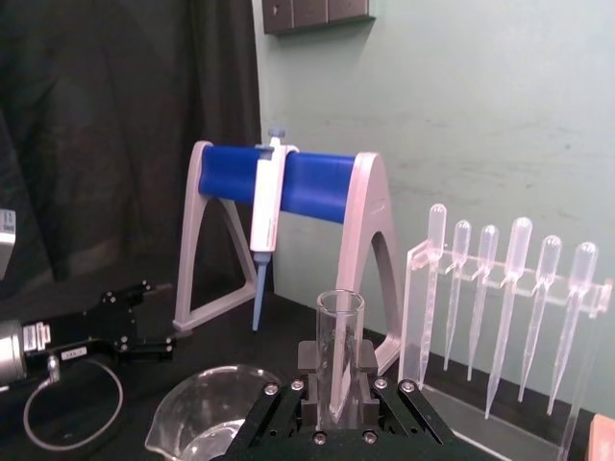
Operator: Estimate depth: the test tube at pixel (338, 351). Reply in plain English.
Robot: The distance between the lens and the test tube at pixel (338, 351) is 14.1cm.
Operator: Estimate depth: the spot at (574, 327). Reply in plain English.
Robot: The distance between the lens and the spot at (574, 327) is 30.0cm.
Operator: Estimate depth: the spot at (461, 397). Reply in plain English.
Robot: The distance between the lens and the spot at (461, 397) is 42.9cm.
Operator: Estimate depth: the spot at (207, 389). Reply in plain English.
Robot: The distance between the lens and the spot at (207, 389) is 30.9cm.
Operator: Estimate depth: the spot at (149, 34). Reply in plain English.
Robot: The distance between the lens and the spot at (149, 34) is 74.8cm.
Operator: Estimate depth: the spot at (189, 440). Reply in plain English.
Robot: The distance between the lens and the spot at (189, 440) is 30.5cm.
